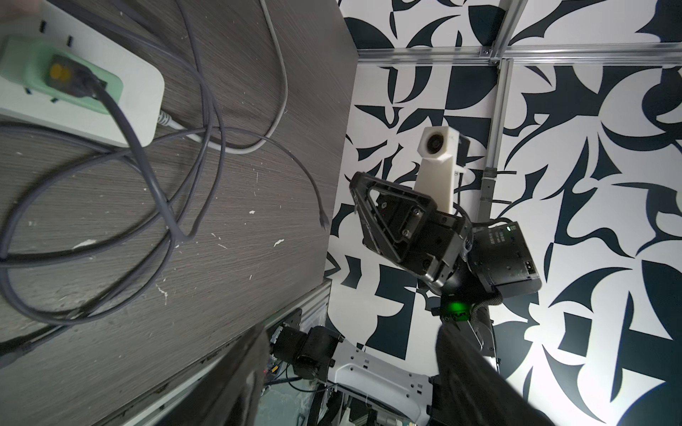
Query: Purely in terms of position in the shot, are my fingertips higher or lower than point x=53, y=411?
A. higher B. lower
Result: A. higher
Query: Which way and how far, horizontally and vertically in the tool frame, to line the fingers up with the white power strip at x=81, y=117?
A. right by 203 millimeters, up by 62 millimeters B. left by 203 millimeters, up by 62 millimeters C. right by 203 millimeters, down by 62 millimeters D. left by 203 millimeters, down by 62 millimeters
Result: B. left by 203 millimeters, up by 62 millimeters
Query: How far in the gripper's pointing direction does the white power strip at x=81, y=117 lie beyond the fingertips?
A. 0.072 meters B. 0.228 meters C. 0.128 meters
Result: C. 0.128 meters
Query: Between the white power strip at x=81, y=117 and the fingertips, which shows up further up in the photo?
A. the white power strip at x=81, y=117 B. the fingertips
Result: A. the white power strip at x=81, y=117
